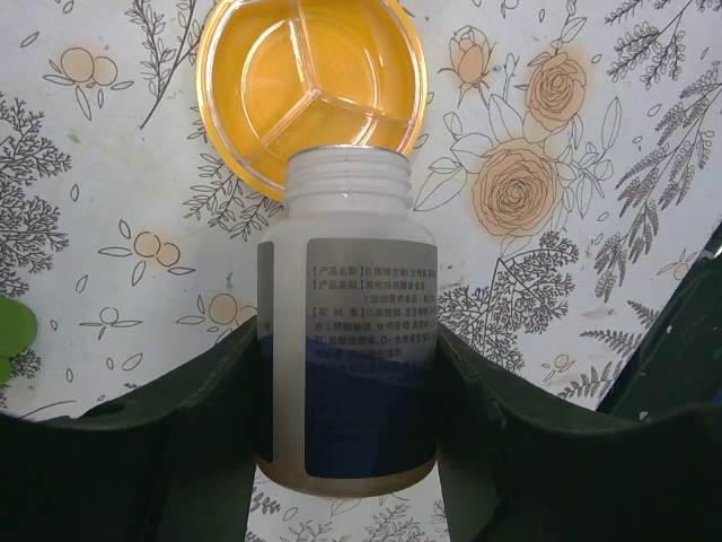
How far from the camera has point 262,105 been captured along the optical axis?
5.83 inches

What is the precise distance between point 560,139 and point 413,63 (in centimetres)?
7.6

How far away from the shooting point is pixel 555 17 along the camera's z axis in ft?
0.540

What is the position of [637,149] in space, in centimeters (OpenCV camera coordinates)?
(12.3, -5.4, 18.9)

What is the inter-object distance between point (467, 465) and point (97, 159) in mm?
147

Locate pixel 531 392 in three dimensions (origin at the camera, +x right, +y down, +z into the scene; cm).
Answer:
(3.4, 2.2, 8.4)

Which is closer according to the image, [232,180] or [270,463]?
[270,463]

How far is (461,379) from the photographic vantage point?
9.4 cm

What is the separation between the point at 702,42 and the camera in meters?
0.180

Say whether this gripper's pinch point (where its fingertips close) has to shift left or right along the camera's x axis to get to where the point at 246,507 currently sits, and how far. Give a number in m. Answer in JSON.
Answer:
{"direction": "left", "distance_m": 0.026}

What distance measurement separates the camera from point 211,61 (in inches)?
5.24

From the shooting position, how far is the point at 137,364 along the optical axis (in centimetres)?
17.3

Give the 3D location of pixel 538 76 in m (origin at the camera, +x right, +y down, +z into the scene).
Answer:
(0.072, -0.077, 0.170)

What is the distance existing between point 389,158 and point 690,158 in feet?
0.543

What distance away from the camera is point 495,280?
194mm

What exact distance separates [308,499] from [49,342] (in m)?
0.132

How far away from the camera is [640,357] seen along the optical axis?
0.761ft

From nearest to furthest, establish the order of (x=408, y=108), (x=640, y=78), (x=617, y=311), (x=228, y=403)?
(x=228, y=403) → (x=408, y=108) → (x=640, y=78) → (x=617, y=311)

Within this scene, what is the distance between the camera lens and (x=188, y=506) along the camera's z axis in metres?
0.076

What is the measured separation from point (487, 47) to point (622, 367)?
0.171 metres

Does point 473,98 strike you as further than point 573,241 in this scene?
No

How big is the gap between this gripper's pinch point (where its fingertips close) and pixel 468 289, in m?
0.069

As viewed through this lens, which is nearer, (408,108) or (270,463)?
(270,463)

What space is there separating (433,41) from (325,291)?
4.34 inches

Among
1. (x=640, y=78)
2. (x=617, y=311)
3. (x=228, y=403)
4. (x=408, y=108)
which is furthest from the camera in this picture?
(x=617, y=311)

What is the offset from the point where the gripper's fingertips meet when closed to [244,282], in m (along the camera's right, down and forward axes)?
(-0.040, -0.015, 0.022)

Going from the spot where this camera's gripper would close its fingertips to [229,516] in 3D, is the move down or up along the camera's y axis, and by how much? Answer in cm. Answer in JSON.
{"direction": "down", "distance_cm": 3.6}
